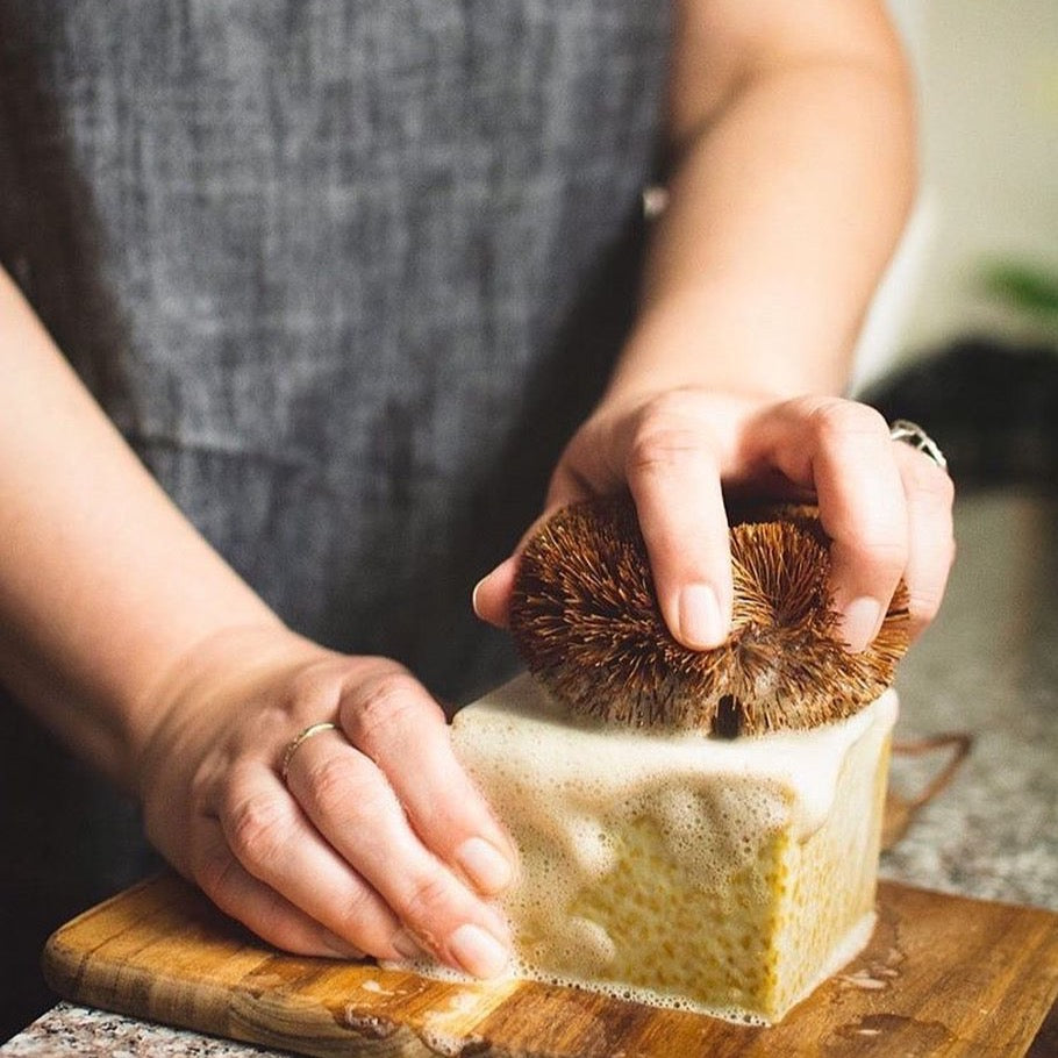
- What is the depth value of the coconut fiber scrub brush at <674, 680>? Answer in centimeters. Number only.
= 54.2
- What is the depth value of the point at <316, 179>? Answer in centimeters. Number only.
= 75.4
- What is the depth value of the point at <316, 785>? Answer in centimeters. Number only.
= 56.2
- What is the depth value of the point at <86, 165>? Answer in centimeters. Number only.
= 72.3
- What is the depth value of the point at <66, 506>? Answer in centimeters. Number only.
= 63.5
